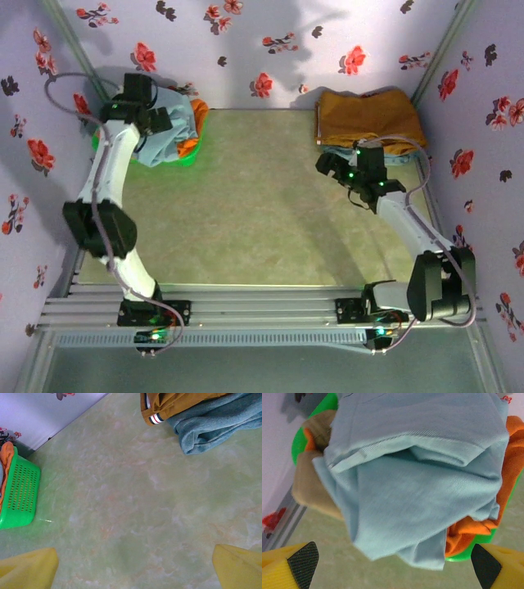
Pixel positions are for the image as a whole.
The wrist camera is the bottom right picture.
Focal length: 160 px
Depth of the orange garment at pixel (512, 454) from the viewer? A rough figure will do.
26 centimetres.
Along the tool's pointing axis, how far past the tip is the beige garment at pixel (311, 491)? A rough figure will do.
13 centimetres.
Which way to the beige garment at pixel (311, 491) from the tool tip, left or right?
Left.
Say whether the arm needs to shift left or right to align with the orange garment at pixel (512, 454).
Right.
